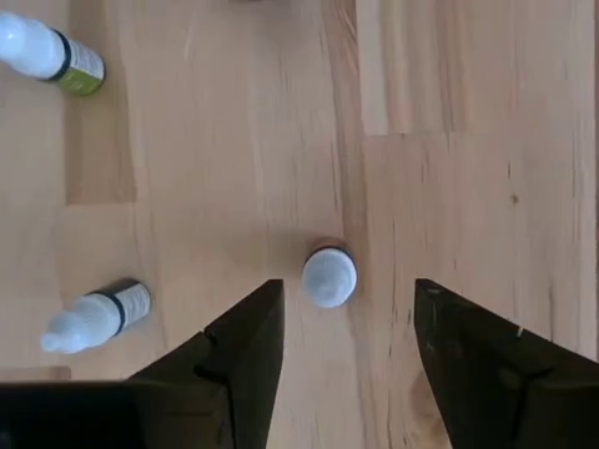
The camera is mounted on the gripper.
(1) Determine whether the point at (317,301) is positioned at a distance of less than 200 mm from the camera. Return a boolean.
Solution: true
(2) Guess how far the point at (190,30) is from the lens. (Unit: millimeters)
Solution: ~162 mm
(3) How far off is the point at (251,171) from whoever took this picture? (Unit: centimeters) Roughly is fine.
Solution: ~16 cm
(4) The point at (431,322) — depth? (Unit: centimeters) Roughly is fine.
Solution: ~9 cm
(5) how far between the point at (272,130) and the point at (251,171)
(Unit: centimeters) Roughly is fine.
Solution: ~2 cm
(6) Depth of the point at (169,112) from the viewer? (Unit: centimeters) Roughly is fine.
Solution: ~17 cm
